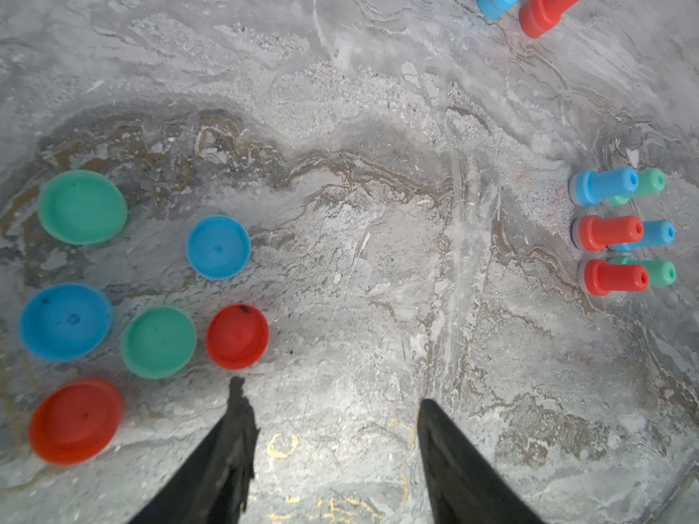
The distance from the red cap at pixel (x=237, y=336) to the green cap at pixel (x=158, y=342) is three centimetres.
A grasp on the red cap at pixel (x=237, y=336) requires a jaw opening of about three centimetres.
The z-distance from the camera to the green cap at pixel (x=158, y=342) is twelve centimetres.
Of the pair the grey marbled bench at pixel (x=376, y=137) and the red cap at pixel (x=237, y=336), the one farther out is the grey marbled bench.
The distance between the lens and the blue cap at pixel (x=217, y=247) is thirteen centimetres.
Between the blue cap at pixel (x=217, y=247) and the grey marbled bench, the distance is ten centimetres.
